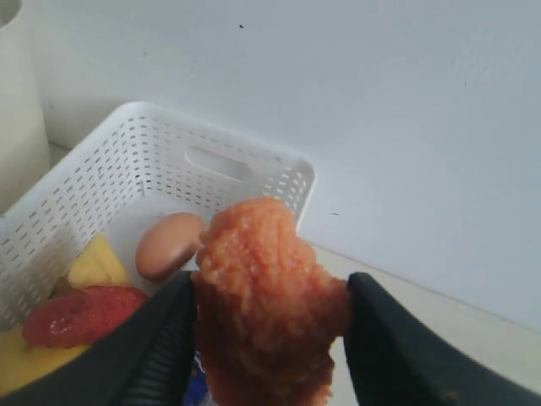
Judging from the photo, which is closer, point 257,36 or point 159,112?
point 257,36

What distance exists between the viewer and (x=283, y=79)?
0.254 meters

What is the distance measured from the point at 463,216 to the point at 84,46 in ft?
0.922

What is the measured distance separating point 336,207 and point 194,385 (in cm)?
15.5

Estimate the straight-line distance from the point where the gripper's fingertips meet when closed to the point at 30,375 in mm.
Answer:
152

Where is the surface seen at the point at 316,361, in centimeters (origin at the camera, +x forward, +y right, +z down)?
(10.0, 1.1, 4.2)

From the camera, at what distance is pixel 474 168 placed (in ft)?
0.827

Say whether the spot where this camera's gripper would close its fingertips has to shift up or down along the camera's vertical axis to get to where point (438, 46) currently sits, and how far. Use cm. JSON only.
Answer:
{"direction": "up", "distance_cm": 10.3}

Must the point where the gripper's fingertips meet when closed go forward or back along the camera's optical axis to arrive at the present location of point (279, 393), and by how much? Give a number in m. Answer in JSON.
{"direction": "back", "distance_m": 0.021}

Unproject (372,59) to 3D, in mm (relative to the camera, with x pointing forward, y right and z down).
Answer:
(228, 57, -69)

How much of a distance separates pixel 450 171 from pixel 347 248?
0.359ft

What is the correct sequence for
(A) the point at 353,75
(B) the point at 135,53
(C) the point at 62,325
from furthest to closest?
(B) the point at 135,53 > (A) the point at 353,75 > (C) the point at 62,325

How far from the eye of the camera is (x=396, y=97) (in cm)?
23.8

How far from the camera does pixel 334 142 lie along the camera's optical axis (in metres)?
0.273

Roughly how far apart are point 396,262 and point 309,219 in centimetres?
7.5

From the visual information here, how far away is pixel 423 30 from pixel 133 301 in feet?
0.699

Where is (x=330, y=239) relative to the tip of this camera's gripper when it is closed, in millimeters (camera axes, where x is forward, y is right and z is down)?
(217, 50, 11)

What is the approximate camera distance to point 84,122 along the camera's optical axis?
342mm

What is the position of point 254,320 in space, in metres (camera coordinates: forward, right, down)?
(0.098, -0.003, 0.032)

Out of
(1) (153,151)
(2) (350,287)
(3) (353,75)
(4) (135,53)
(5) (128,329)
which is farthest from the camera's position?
(1) (153,151)

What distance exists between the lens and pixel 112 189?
1.007 feet

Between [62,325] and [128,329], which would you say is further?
[62,325]

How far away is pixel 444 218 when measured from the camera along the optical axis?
0.285 m

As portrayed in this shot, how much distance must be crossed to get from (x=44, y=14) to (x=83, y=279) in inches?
7.13

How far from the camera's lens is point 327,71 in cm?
24.2

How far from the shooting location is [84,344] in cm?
21.8
